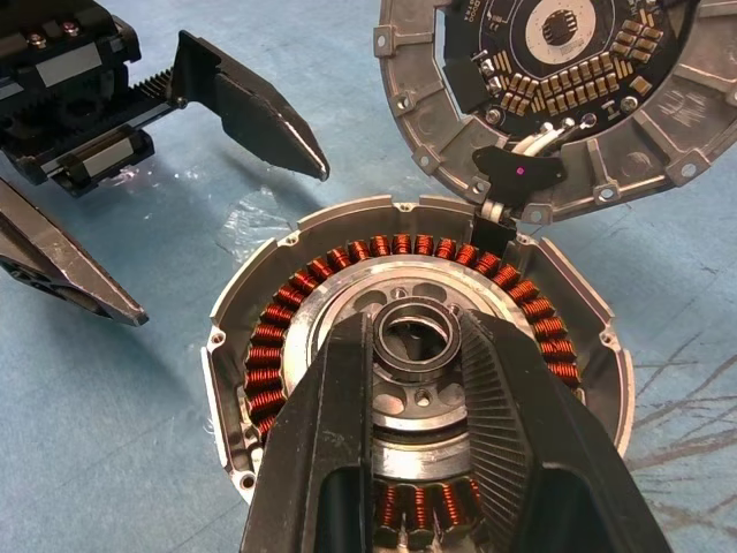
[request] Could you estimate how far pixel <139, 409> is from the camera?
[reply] The camera is 130 millimeters from pixel <139, 409>.
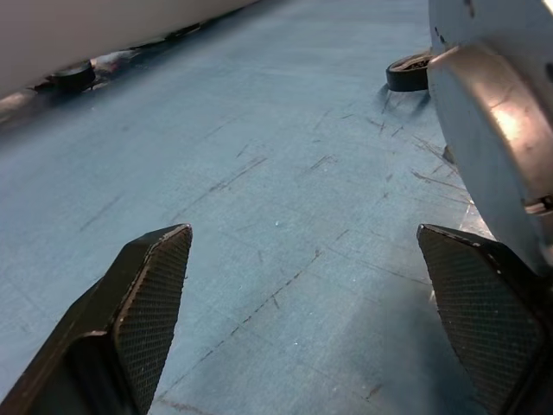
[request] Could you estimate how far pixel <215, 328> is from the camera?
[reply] The camera is 148 millimeters from pixel <215, 328>.
